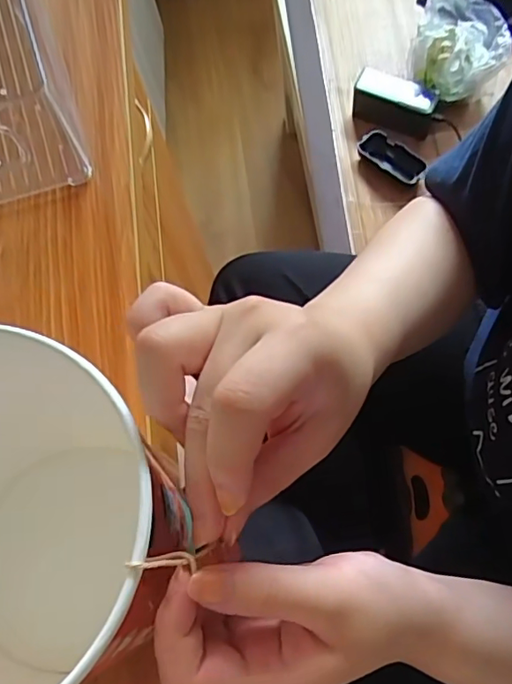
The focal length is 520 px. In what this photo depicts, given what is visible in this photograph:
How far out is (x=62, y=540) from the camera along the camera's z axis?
0.354 metres

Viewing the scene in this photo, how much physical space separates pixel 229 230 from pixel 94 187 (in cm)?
89.4

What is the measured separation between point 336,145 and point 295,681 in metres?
0.795

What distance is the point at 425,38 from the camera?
81.7 centimetres

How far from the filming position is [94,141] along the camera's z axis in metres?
0.463

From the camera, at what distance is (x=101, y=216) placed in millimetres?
432

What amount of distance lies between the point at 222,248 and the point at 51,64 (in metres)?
0.816

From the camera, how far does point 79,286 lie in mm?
411

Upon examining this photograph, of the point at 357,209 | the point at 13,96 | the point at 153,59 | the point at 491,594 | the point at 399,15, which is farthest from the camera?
the point at 153,59

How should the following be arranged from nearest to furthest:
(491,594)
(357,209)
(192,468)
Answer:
(192,468) < (491,594) < (357,209)

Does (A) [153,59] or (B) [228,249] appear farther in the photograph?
(A) [153,59]

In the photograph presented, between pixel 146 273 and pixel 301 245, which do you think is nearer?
pixel 146 273

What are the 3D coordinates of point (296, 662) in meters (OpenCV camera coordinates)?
(0.016, 0.130, 0.193)

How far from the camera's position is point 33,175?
0.446 meters

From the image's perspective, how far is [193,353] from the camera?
208 mm

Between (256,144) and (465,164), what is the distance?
1050 millimetres

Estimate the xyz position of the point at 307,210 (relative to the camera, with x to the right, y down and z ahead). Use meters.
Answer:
(0.145, -0.324, 1.433)

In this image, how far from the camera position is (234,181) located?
1.304m

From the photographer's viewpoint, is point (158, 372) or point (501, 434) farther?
point (501, 434)

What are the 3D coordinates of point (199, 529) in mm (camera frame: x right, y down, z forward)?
(-21, 74, 199)

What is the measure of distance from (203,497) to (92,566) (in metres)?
0.218

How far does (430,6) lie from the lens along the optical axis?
836mm

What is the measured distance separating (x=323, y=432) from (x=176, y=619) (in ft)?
0.314
